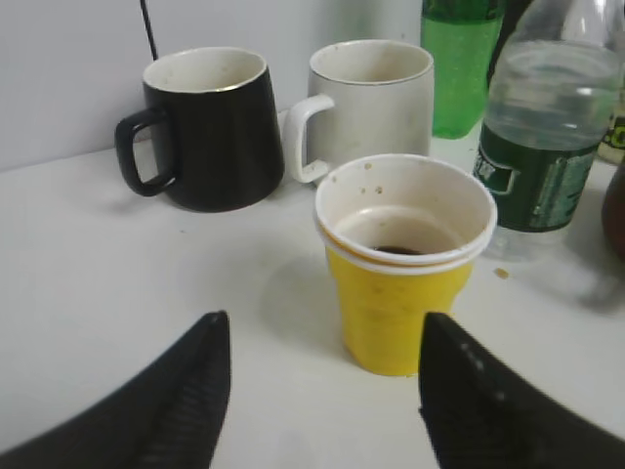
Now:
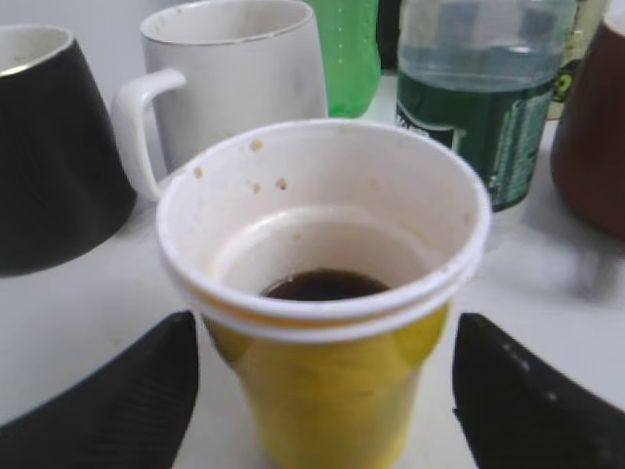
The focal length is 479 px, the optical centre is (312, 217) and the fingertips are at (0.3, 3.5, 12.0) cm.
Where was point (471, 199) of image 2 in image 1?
[488, 217]
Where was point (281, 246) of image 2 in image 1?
[372, 228]
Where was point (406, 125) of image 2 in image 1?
[481, 159]
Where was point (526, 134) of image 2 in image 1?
[566, 181]
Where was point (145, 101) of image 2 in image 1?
[306, 116]
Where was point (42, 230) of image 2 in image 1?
[225, 186]
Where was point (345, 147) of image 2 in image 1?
[421, 174]
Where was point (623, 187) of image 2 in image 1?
out of view
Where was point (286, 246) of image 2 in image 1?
[375, 229]
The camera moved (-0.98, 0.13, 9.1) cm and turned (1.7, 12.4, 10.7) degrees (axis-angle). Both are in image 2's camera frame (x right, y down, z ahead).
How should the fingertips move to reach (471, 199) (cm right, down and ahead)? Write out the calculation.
Match in image 1: (488, 217)
Lens distortion: small
With the camera's turn undone = (488, 217) rotated by (-1.7, -12.4, -10.7) degrees = (376, 209)
Parallax in x = 376 - 471 = -95 px
Pixels from centre = 376 - 312 = 64 px
Depth = (focal length * move right - pixels from centre * move ahead) / parallax = (479 * (-0.98) - 64 * 9.1) / (-95) = (-469.42 - 582.4) / (-95) = -1051.82 / (-95) = 11.1 cm
Right of the camera = (x - centre x) * depth / focal length = (471 - 312) * 11.1 / 479 = 3.7 cm
Down from the camera = (y - centre y) * depth / focal length = (199 - 217) * 11.1 / 479 = -0.4 cm
Offset = (right, down, depth) - fingertips = (3.7, -0.4, 11.1) - (0.3, 3.5, 12.0) = (3.4, -3.9, -0.9) cm
Is that point where the fingertips would close? no
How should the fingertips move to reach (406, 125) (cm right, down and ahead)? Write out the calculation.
Match in image 1: (481, 159)
Lens distortion: small
With the camera's turn undone = (481, 159) rotated by (-1.7, -12.4, -10.7) degrees = (360, 156)
Parallax in x = 360 - 406 = -46 px
Pixels from centre = 360 - 312 = 48 px
Depth = (focal length * move right - pixels from centre * move ahead) / parallax = (479 * (-0.98) - 48 * 9.1) / (-46) = (-469.42 - 436.8) / (-46) = -906.22 / (-46) = 19.7 cm
Right of the camera = (x - centre x) * depth / focal length = (406 - 312) * 19.7 / 479 = 3.9 cm
Down from the camera = (y - centre y) * depth / focal length = (125 - 217) * 19.7 / 479 = -3.8 cm
Offset = (right, down, depth) - fingertips = (3.9, -3.8, 19.7) - (0.3, 3.5, 12.0) = (3.6, -7.3, 7.7) cm
Is that point where the fingertips would close? no
